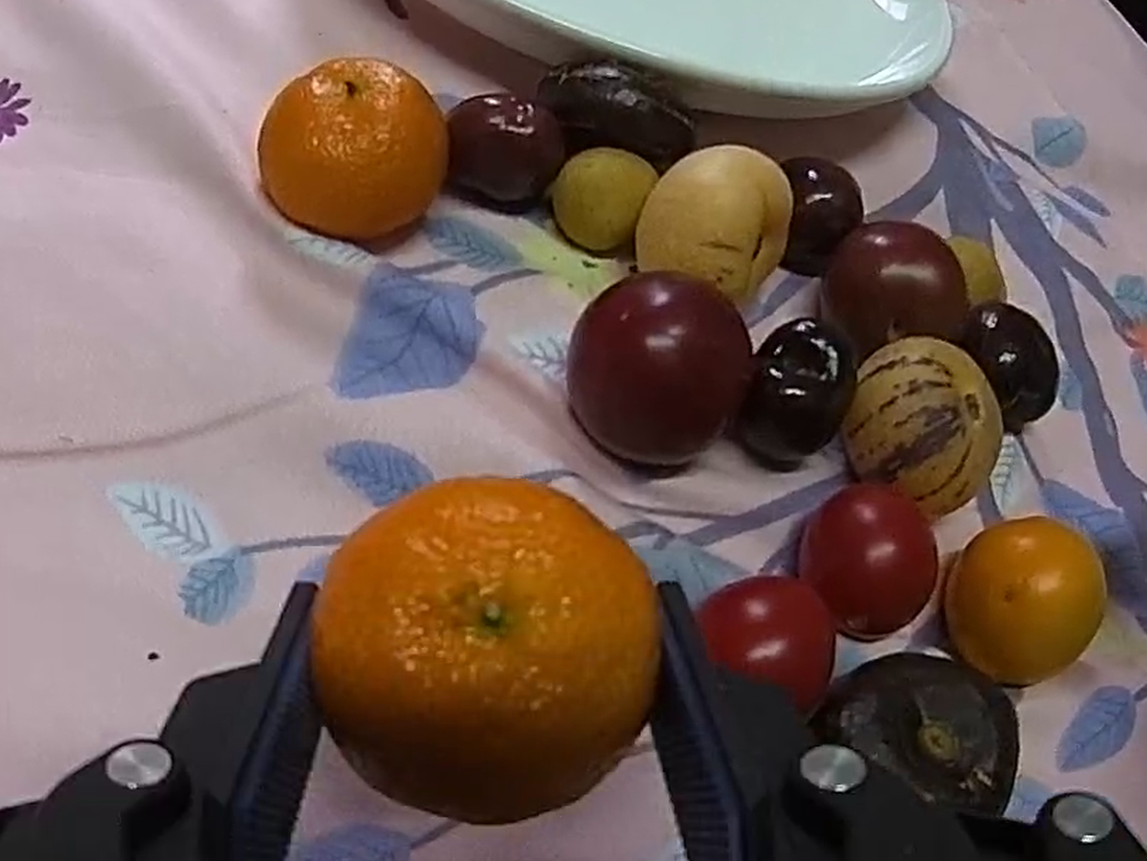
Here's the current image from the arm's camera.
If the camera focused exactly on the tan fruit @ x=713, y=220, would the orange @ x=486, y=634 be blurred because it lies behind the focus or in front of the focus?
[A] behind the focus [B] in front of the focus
B
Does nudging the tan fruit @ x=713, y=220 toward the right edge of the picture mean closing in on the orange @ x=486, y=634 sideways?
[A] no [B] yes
A
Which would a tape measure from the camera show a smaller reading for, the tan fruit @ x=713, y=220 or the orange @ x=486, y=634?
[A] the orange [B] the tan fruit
A
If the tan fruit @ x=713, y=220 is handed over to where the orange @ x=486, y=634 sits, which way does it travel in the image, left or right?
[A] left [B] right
A
